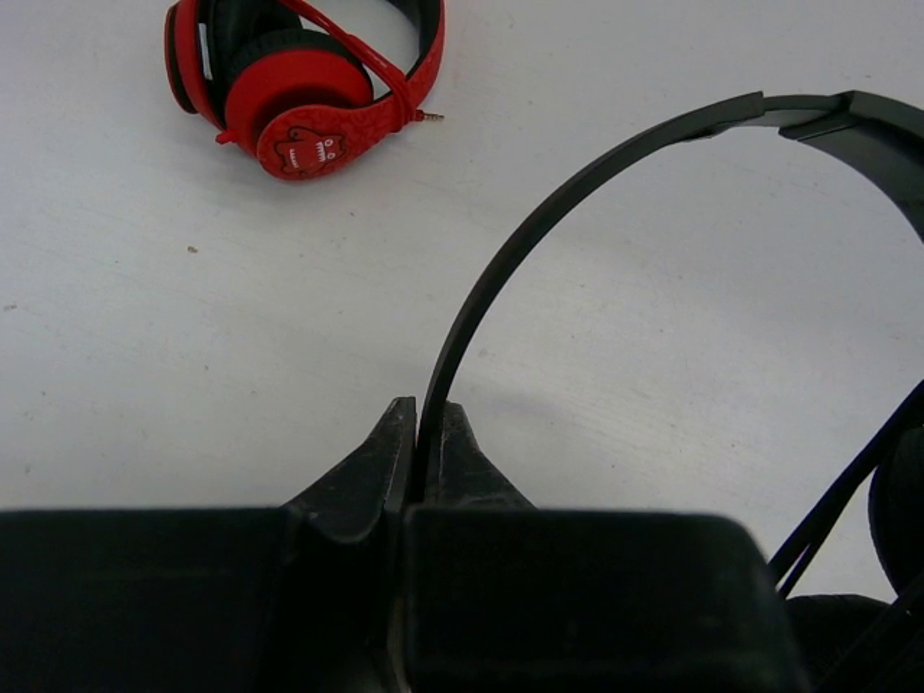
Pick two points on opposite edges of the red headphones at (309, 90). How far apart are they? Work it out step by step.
True size ≈ 15.3 cm
Edges: (172, 90), (429, 90)
Apparent size = 429 − 172 = 257 px
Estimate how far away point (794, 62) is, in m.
0.402
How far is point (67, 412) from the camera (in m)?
0.348
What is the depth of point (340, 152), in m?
0.340
